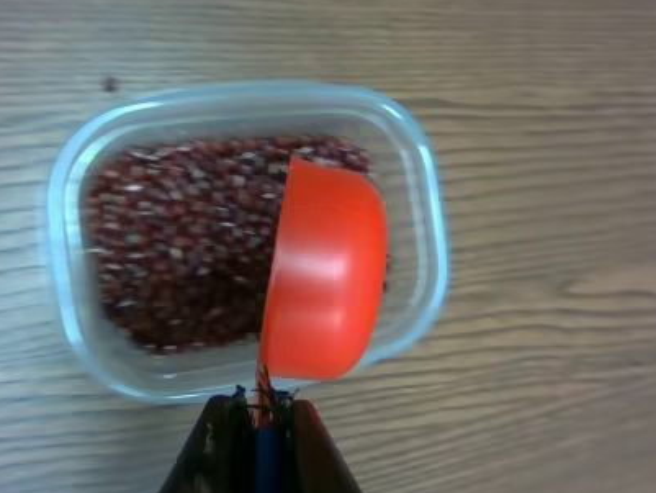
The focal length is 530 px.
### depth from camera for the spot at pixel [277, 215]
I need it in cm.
24.7

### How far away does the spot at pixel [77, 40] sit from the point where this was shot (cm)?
24.5

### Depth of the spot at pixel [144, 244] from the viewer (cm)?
22.1

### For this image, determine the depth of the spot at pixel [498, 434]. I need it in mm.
334

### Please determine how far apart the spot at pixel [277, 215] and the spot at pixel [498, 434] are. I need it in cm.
19.9

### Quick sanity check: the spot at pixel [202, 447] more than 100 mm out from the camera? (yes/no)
No.

